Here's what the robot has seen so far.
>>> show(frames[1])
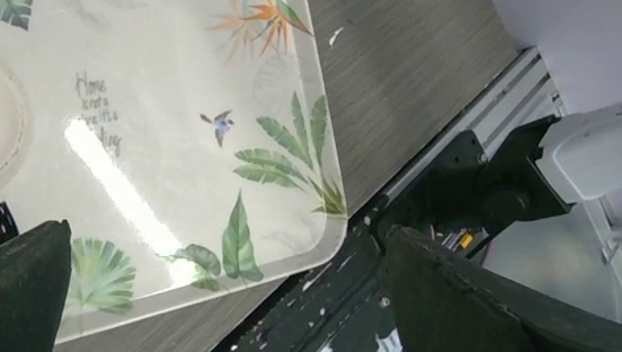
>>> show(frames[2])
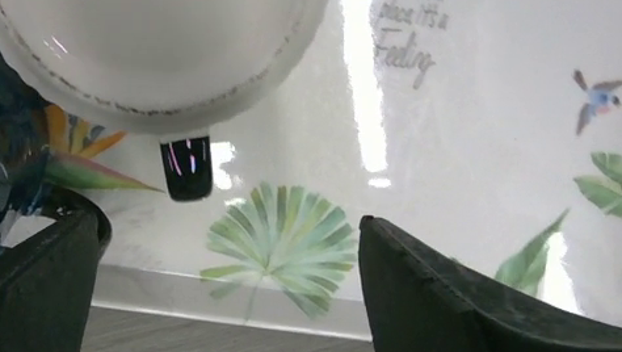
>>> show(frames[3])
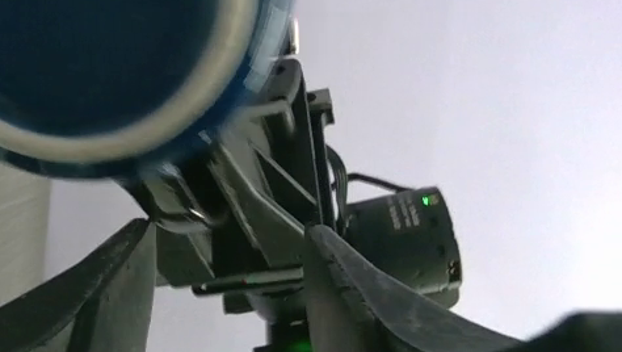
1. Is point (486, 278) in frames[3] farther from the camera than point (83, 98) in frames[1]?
Yes
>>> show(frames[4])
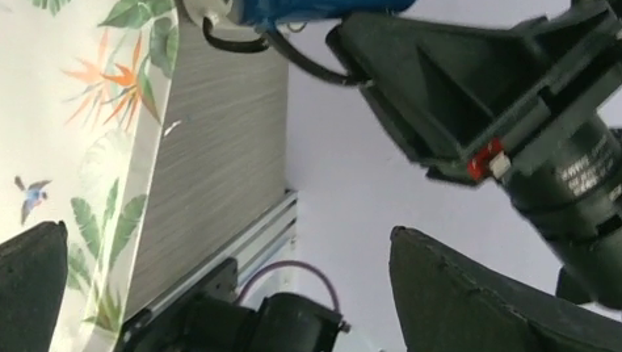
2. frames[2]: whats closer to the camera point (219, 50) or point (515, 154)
Point (219, 50)
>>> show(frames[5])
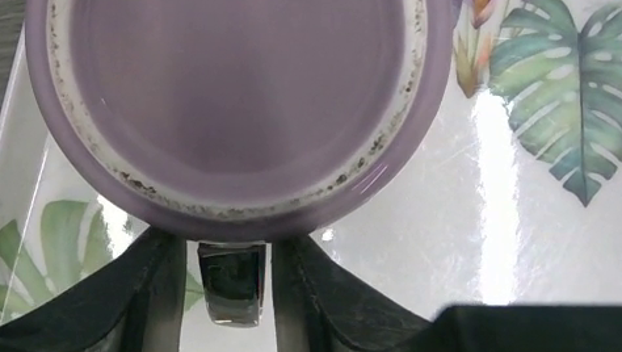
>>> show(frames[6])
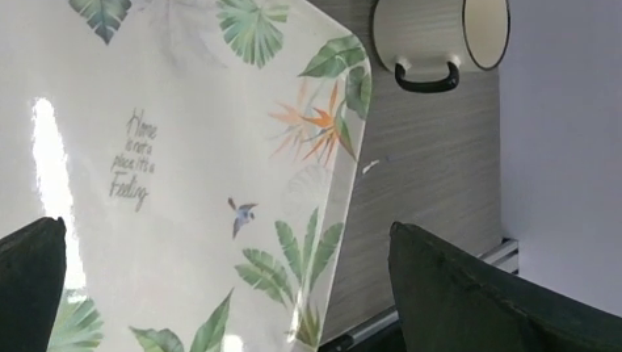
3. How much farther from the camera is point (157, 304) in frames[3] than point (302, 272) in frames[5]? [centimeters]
64.2 centimeters
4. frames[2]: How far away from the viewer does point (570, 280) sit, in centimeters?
31.5 centimeters
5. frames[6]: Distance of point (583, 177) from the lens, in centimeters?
74.0 centimeters
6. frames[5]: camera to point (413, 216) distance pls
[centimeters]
20.1 centimeters
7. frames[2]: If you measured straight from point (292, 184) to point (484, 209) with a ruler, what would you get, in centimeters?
9.8 centimeters
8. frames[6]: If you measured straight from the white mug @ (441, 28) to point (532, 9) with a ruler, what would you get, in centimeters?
29.5 centimeters
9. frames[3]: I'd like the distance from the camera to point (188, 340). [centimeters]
75.9 centimeters
